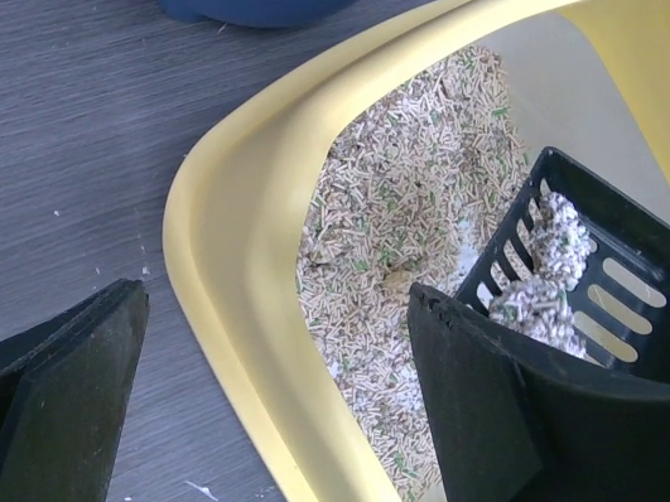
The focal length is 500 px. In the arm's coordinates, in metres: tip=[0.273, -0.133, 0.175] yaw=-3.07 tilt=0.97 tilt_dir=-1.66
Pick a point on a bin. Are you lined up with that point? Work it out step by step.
Bin: pixel (598, 95)
Spot straight below the gripper: (266, 292)
Offset right in the picture: about 0.213 m
Offset up in the picture: about 0.111 m
Picture right, in the arm's axes = (cos(yaw), sin(yaw)) = (cos(-3.07), sin(-3.07)) = (-0.997, -0.072)
Picture up, in the arm's axes = (-sin(yaw), cos(yaw)) = (0.072, -0.997)
Move = offset right * picture right + offset up * picture up = 0.213 * (-0.997, -0.072) + 0.111 * (0.072, -0.997) = (-0.204, -0.126) m
Goal = tip + move = (0.273, -0.133) + (-0.204, -0.126) = (0.069, -0.259) m
Distance to move = sqrt((-0.204)^2 + (-0.126)^2) = 0.240 m
Lined up (within 0.02 m)? 0.240 >= 0.02, so no
